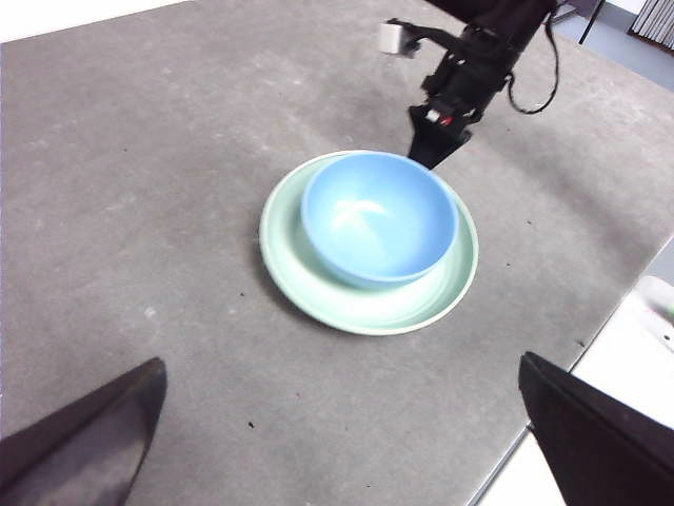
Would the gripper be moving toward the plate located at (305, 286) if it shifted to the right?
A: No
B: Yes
A
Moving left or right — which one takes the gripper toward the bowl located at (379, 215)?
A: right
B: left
A
